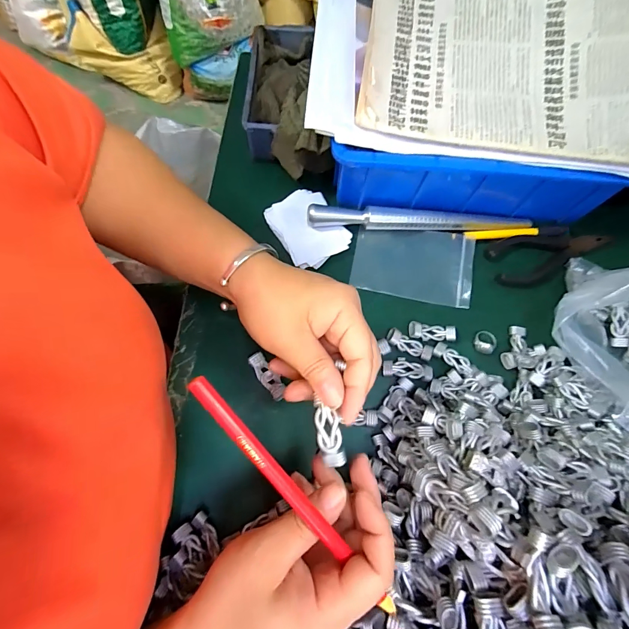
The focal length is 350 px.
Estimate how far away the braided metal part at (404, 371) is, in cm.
32.4
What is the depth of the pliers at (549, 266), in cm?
36.4
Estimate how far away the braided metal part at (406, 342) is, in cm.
33.3
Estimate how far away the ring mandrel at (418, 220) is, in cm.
36.1
